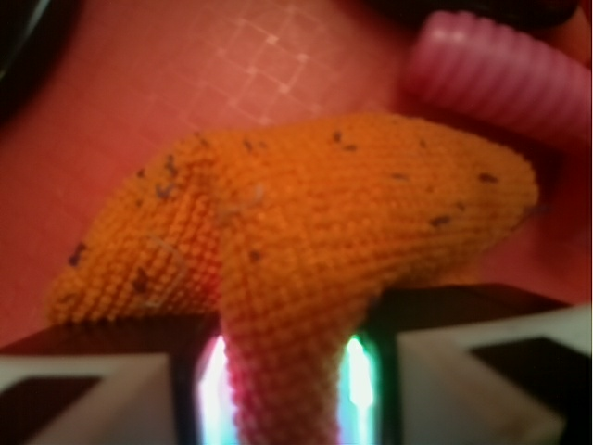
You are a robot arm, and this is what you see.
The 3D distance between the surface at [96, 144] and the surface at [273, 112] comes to 0.04 meters.
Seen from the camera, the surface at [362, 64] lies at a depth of 0.07 meters.
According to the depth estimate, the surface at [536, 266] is 0.07 meters from the camera.
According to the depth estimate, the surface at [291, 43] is 0.07 meters from the camera.
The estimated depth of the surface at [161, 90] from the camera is 0.07 meters.
